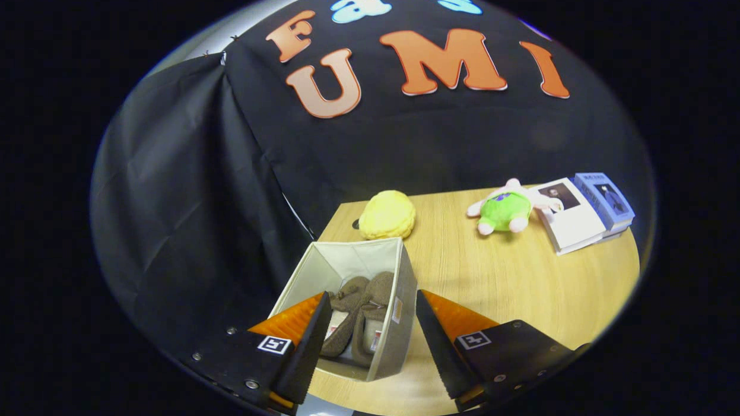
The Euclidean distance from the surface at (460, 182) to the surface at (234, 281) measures 101.0 centimetres.
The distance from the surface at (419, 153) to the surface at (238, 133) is 76.3 centimetres.
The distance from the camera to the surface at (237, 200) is 67.5 centimetres.
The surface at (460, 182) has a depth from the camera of 67.0 centimetres.
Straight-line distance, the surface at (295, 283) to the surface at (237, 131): 77.8 centimetres.
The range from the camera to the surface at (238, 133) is 64.7 centimetres.
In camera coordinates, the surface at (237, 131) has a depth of 64.0 centimetres.
